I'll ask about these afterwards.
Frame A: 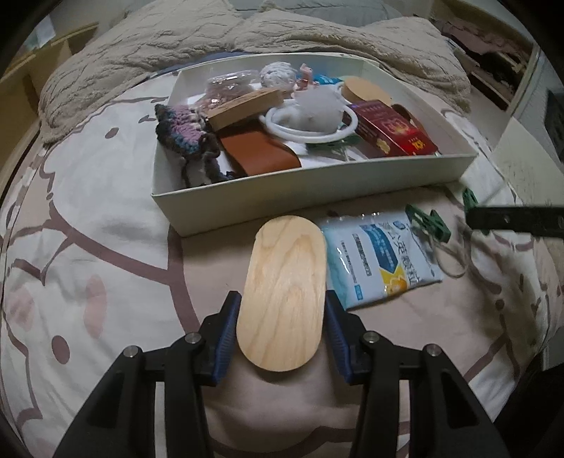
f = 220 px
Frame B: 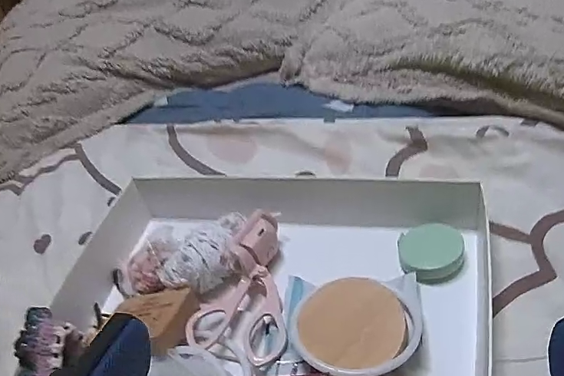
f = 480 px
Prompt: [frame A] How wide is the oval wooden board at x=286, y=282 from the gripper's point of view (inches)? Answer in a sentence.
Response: The physical width of the oval wooden board at x=286, y=282 comes out to 1.7 inches.

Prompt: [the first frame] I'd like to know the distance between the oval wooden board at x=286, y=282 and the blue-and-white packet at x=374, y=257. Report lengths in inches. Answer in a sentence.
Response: The oval wooden board at x=286, y=282 and the blue-and-white packet at x=374, y=257 are 2.6 inches apart.

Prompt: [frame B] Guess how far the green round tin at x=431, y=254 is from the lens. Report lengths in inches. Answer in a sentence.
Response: Looking through the camera, the green round tin at x=431, y=254 is about 13.3 inches away.

